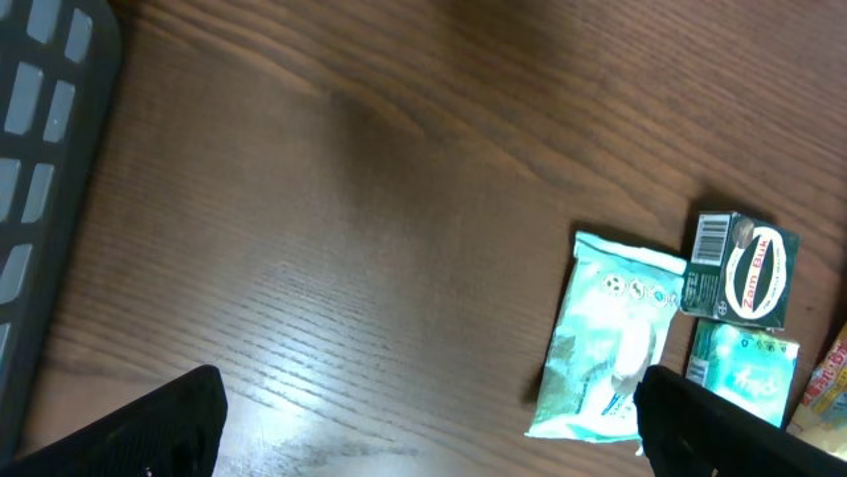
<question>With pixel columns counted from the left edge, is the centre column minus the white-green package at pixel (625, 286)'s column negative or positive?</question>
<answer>negative</answer>
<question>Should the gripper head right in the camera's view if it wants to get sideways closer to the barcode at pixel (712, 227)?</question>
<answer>yes</answer>
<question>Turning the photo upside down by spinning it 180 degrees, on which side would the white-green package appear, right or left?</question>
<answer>left</answer>
